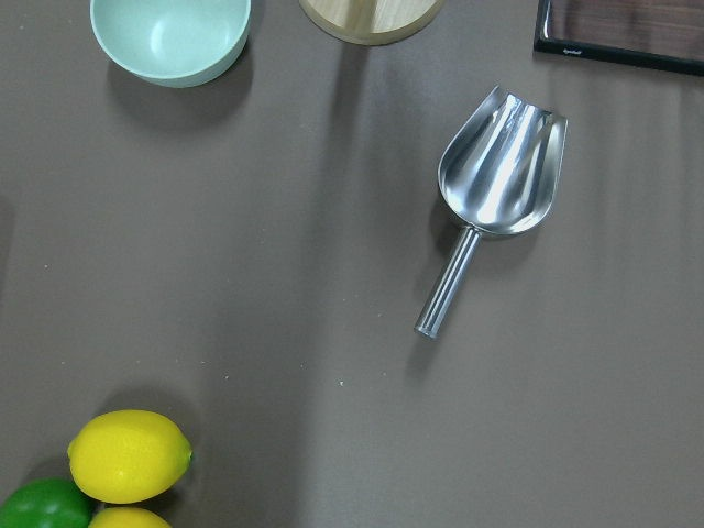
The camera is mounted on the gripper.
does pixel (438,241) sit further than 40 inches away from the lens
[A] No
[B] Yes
A
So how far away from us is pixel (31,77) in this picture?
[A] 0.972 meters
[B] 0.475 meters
B
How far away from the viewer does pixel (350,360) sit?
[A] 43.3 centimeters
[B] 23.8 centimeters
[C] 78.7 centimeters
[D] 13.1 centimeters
A
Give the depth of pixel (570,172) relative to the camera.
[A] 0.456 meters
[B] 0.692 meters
A
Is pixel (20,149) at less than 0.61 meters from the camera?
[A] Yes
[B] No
A
